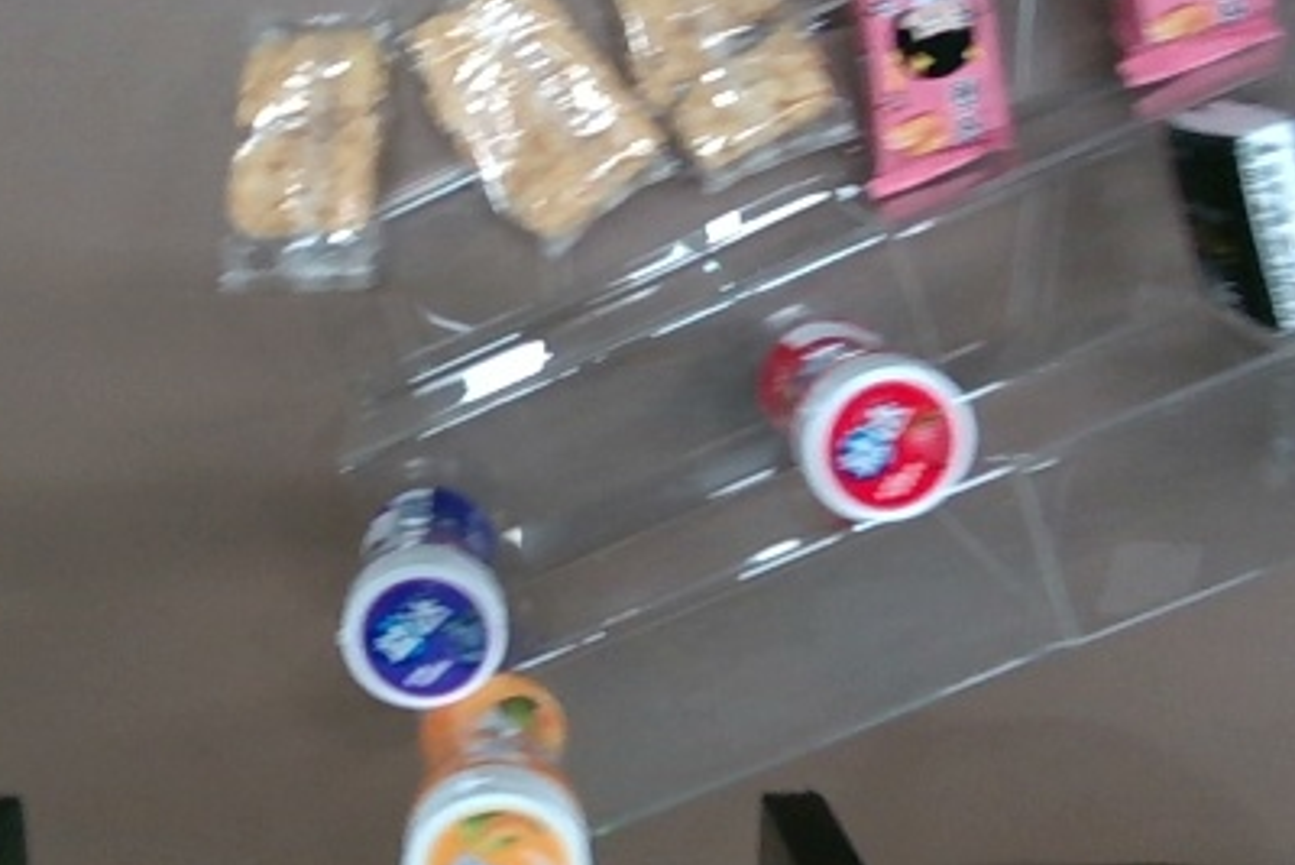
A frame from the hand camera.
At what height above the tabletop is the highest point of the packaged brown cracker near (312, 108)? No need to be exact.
Its top is 5cm up.

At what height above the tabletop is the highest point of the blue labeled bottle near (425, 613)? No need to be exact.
It reaches 17cm.

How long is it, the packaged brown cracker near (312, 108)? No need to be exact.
About 11cm.

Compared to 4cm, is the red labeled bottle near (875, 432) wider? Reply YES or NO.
YES

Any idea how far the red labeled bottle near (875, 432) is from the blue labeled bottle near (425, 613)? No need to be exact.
It's about 16cm.

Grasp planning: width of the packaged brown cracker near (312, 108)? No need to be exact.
roughly 6cm

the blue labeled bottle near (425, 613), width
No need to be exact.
I'd put it at 5cm.

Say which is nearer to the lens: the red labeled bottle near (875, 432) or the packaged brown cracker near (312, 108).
The red labeled bottle is in front.

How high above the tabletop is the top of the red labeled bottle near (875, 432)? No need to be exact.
It reaches 17cm.

